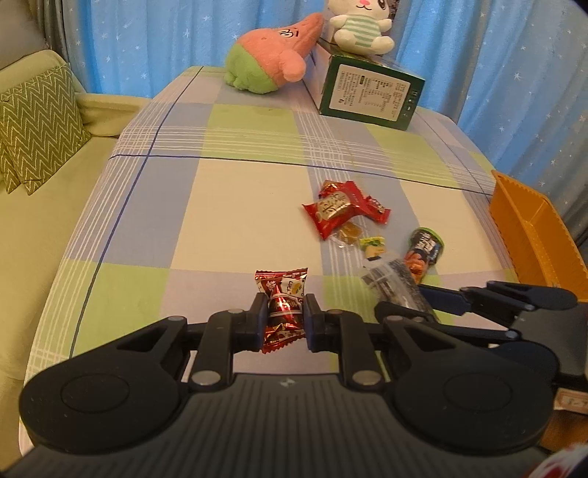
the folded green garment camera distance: No folded green garment in view
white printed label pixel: x=371, y=92
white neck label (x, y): White neck label not visible
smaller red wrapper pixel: x=376, y=209
